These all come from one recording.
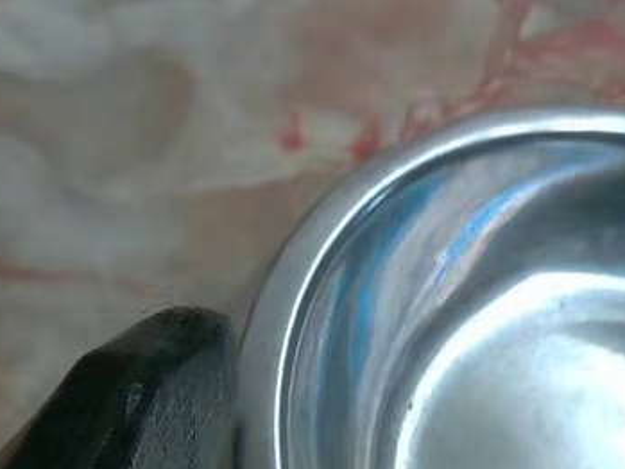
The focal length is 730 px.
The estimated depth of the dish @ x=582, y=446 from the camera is 159 millimetres.
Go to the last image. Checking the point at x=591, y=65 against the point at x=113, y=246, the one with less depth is the point at x=113, y=246.
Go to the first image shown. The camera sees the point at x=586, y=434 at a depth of 161 millimetres.
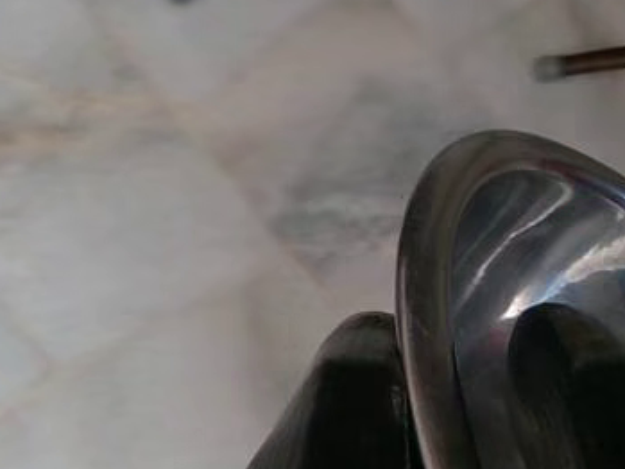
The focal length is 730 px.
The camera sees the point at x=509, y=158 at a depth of 135 millimetres.
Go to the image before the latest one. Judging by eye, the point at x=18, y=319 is 182 millimetres from the camera.
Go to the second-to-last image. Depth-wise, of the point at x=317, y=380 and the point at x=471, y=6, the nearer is the point at x=317, y=380.
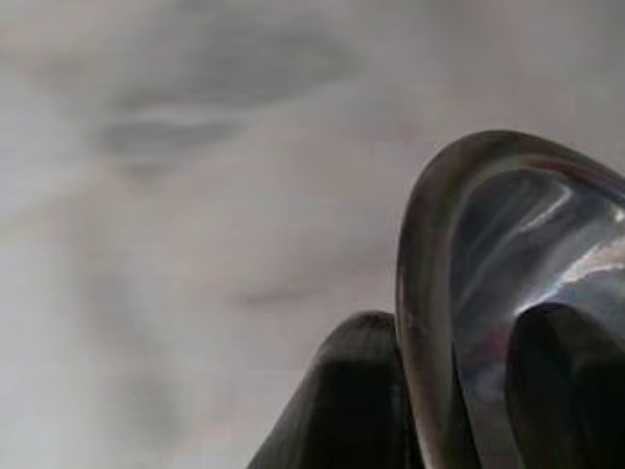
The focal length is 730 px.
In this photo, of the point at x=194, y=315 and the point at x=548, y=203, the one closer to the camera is the point at x=548, y=203.
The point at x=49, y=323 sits 809 millimetres from the camera.
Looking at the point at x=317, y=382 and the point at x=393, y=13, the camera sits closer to the point at x=317, y=382.
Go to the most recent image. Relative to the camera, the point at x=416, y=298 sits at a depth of 92 millimetres.
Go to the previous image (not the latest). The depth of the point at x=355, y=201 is 763 millimetres.
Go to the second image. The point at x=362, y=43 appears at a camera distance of 817 millimetres.
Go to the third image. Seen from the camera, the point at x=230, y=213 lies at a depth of 802 millimetres.
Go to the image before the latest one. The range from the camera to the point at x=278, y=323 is 706 millimetres.
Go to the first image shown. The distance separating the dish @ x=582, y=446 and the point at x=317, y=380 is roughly 70 millimetres.
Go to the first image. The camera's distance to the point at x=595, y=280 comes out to 182 millimetres.
